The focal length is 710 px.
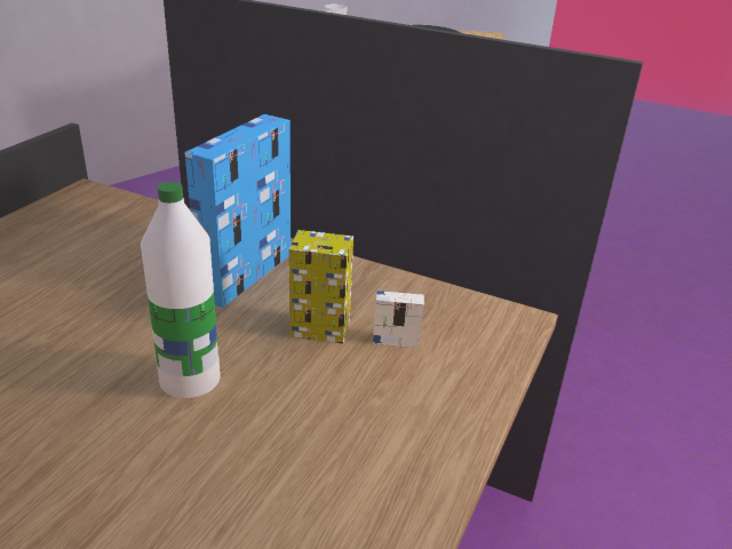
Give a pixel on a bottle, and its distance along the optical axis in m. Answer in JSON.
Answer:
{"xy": [181, 296], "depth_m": 0.928}

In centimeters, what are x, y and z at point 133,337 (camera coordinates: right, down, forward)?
(-37.0, 10.1, 113.0)

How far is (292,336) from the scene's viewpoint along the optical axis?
45.29 inches

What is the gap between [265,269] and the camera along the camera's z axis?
4.278 feet

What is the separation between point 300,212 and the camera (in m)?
1.843

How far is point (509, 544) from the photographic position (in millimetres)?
1836

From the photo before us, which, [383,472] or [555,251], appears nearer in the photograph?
[383,472]

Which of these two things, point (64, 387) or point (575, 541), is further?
point (575, 541)

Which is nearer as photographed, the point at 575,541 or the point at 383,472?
the point at 383,472

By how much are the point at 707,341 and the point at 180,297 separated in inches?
90.40

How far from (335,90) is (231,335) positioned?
0.727 meters

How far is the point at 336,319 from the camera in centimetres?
111.9

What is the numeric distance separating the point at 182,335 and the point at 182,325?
0.017 metres

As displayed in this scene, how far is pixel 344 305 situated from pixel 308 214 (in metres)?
0.767

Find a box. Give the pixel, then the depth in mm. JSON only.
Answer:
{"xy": [320, 286], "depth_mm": 1091}

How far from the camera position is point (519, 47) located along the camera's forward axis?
1.408 metres

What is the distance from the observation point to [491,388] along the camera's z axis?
1.068m

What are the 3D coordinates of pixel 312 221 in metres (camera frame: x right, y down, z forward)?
(-0.138, -0.138, 1.839)

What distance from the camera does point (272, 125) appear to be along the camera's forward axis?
1205 mm
